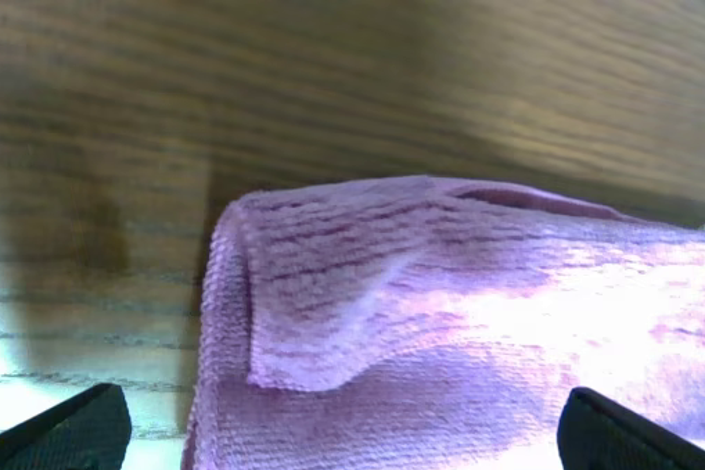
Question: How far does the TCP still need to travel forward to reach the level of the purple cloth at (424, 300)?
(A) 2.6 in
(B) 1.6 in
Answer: (B) 1.6 in

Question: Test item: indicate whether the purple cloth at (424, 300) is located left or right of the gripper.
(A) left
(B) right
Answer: (B) right

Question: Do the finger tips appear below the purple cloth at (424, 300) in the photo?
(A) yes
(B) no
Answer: (A) yes

